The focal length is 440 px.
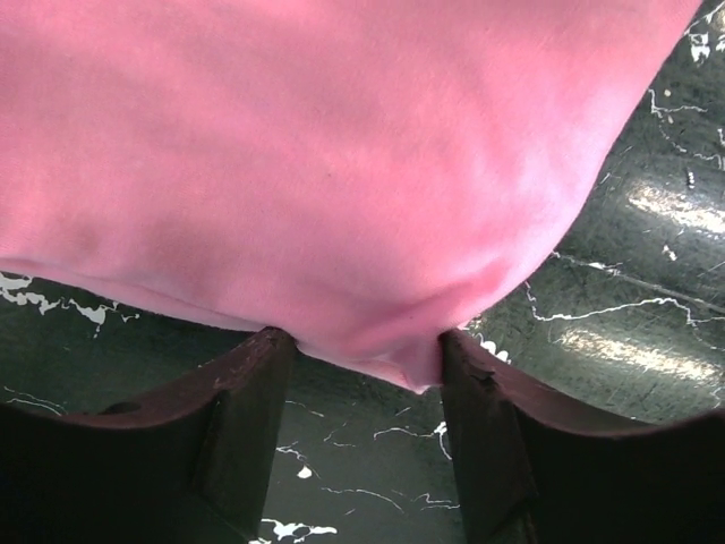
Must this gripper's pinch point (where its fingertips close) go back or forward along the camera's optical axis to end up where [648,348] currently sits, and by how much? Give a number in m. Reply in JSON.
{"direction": "forward", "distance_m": 0.030}

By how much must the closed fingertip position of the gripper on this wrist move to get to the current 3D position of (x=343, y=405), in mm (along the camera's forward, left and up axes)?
(17, 6, -29)

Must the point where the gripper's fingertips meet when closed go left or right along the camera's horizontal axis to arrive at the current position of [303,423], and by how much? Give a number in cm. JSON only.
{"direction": "left", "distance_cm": 2.1}

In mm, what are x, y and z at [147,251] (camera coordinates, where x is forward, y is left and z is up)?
(125, 61, 7)

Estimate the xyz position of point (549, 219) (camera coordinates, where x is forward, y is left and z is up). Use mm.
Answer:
(134, -57, 17)

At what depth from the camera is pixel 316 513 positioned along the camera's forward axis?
183mm

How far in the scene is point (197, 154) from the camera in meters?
0.120

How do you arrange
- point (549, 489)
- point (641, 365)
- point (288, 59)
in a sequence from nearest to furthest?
point (549, 489) → point (288, 59) → point (641, 365)

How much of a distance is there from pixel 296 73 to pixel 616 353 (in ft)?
0.524

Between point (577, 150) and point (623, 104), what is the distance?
0.061 ft

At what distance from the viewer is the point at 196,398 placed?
0.268 feet

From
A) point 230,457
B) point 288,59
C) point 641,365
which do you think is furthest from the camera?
point 641,365

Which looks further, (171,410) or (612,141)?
(612,141)

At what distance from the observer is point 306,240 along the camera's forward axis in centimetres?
12.9

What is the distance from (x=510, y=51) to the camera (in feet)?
0.392

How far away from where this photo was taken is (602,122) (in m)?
0.127

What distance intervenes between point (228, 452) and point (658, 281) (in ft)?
0.545

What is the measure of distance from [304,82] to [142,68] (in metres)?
0.041

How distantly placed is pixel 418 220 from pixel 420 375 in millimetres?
53

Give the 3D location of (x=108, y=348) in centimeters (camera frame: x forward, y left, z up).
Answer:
(14.5, 8.5, -2.4)

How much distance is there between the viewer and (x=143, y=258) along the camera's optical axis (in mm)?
125

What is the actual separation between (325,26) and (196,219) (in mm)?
63

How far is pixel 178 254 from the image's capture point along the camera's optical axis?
0.415 ft

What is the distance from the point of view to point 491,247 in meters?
0.134

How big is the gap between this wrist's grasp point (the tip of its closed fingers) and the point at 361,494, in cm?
8.0

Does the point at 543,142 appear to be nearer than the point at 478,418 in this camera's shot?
No
